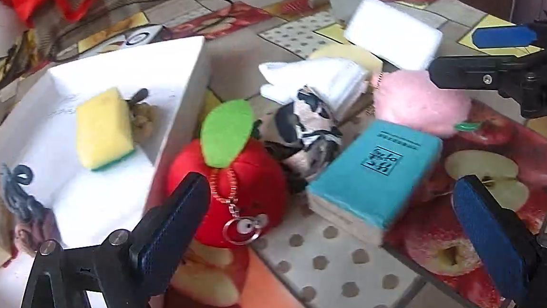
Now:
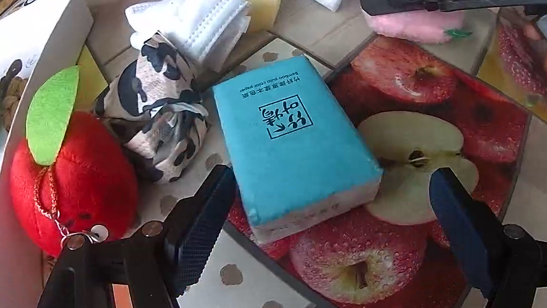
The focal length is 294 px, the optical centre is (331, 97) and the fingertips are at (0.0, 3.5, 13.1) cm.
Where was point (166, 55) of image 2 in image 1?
[318, 101]
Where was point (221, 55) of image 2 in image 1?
[344, 108]
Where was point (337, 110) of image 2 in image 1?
[439, 151]
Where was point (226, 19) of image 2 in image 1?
[352, 81]
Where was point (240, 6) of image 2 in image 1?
[362, 73]
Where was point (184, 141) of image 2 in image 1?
[328, 162]
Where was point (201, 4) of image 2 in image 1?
[337, 68]
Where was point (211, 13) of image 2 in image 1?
[342, 76]
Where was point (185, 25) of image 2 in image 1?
[325, 83]
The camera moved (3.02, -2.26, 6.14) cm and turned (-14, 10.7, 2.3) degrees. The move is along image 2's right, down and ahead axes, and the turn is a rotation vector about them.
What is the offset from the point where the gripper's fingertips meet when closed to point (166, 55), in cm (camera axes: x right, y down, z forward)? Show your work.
In image 1: (318, 101)
Lens distortion: too large to triangulate
Estimated depth: about 11.6 cm
Right of the camera: about -7.4 cm
Down from the camera: about -1.9 cm
From the fingertips = (right, down, depth) - fingertips = (-7.4, -1.9, 11.6) - (0.0, 3.5, 13.1) = (-7.4, -5.4, -1.5) cm
Between the fingers? no
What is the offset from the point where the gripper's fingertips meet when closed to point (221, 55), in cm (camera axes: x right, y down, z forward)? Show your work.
In image 1: (344, 108)
Lens distortion: too large to triangulate
Estimated depth: about 15.4 cm
Right of the camera: about -6.1 cm
Down from the camera: about -2.4 cm
From the fingertips = (right, down, depth) - fingertips = (-6.1, -2.4, 15.4) - (0.0, 3.5, 13.1) = (-6.1, -5.9, 2.3) cm
Between the fingers? no
